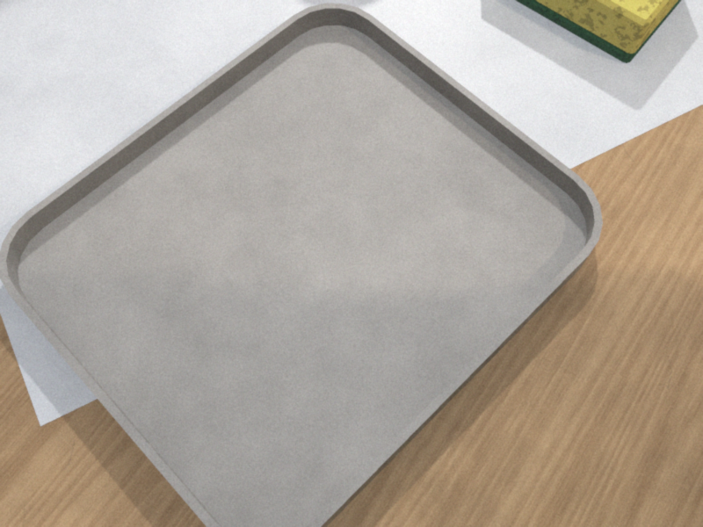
Q: distance between the point at (361, 487) and the tray at pixel (299, 266)? 3.8 in
i need the depth for the point at (409, 38) 15.0 in
distance from camera to the tray at pixel (299, 266)? 12.8 in
